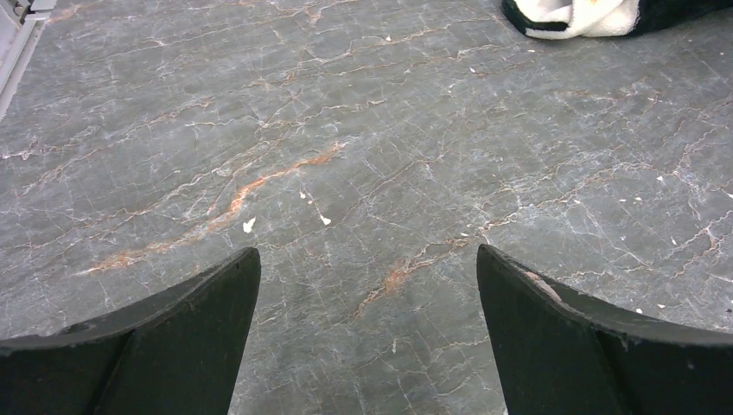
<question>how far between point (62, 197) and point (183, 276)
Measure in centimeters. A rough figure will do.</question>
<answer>11</answer>
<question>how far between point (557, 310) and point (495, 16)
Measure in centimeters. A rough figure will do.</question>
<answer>33</answer>
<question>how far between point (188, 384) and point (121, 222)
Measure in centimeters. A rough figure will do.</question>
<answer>18</answer>
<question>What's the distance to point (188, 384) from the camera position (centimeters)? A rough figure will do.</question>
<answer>9</answer>
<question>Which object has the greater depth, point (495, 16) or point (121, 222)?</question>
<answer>point (495, 16)</answer>
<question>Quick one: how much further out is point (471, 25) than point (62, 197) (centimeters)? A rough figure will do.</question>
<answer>9</answer>
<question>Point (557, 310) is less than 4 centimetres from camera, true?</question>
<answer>no</answer>
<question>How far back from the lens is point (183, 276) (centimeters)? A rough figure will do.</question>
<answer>21</answer>
